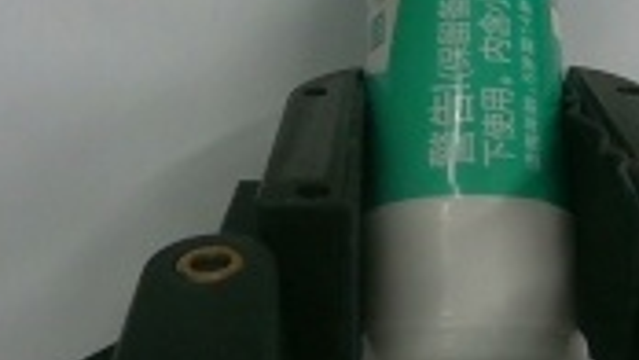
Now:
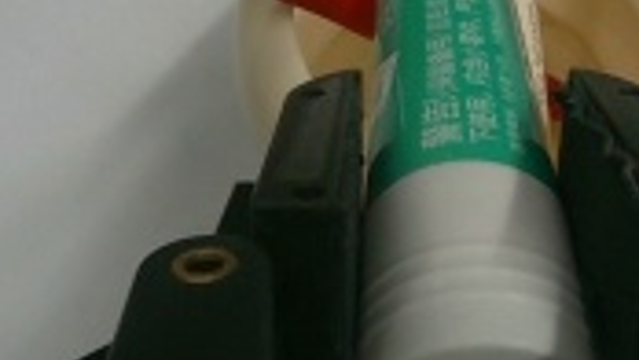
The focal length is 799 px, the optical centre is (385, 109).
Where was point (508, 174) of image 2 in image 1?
moved
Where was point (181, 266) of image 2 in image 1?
on the gripper
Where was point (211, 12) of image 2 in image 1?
out of view
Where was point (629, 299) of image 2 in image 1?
on the gripper
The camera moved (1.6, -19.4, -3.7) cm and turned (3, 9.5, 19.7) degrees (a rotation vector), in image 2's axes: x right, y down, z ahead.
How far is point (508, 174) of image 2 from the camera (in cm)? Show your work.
In image 1: it moved, so can't triangulate
Estimated depth ≈ 9.1 cm
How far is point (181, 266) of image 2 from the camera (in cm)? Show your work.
In image 1: it moves with the camera, so can't triangulate
Estimated depth ≈ 7.2 cm
